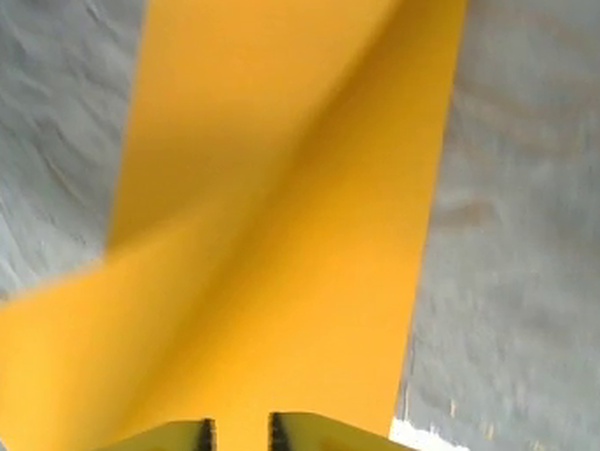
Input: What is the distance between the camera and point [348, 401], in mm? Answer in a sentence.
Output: That's 171 millimeters.
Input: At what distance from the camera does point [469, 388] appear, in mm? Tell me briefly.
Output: 155 millimeters, roughly.
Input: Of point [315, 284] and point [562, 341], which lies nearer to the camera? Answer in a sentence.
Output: Point [562, 341] is nearer the lens.
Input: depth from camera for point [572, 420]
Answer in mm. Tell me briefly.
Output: 143 millimeters, roughly.
